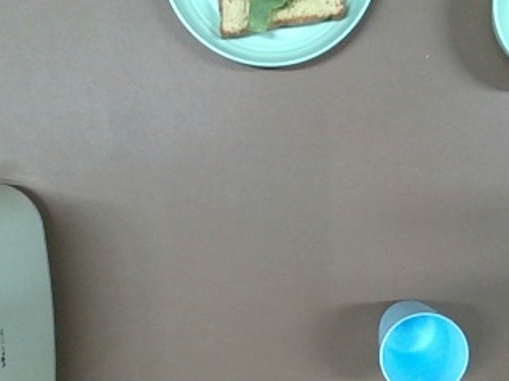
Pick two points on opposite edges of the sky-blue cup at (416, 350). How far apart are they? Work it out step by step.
True size ~ 8.4 cm
Endpoints: (378, 350), (469, 350)
Size in pixels = 469 - 378 = 91 px
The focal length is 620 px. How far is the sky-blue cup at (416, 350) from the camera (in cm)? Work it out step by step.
Distance from the camera = focal length * true size / size in pixels = 620 * 8.4 / 91 = 57.2 cm
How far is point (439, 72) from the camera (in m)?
0.585
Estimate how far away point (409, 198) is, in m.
0.600
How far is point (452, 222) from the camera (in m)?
0.603
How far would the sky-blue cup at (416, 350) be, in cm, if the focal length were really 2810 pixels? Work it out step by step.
Distance from the camera = focal length * true size / size in pixels = 2810 * 8.4 / 91 = 259.4 cm
